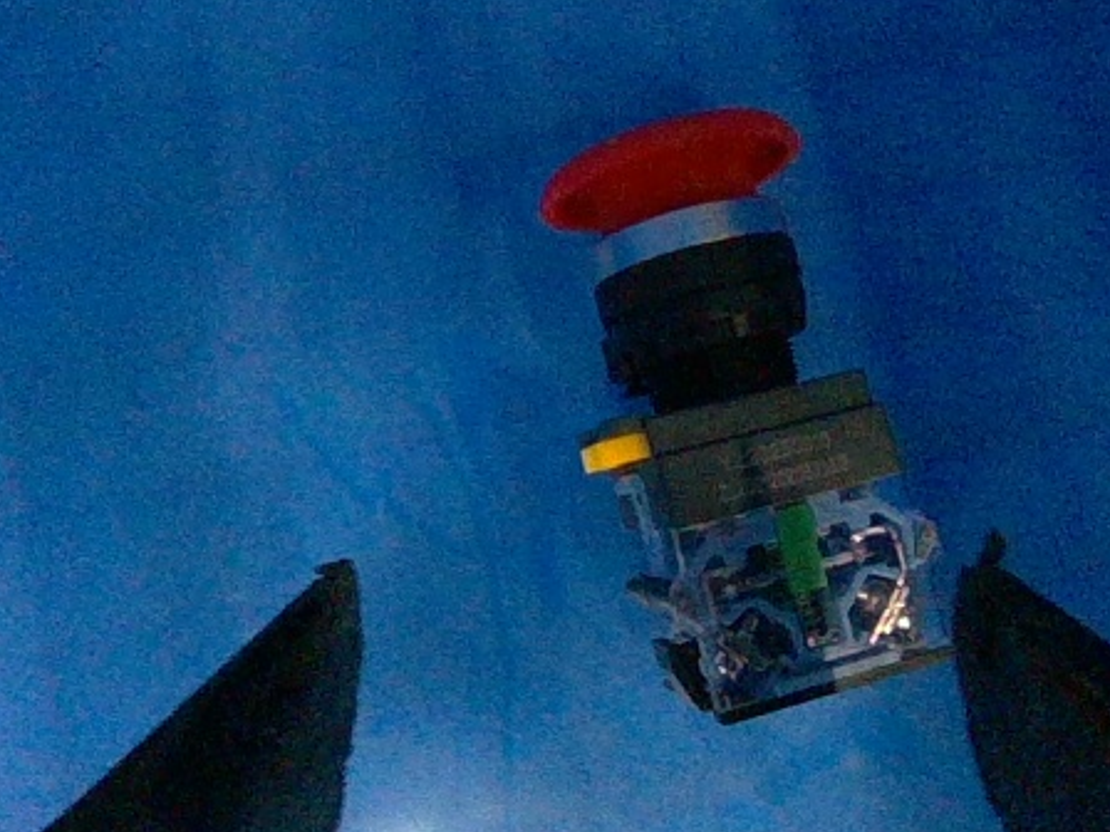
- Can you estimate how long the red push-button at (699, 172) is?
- 1.6 inches
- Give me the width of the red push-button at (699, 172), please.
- 0.5 inches
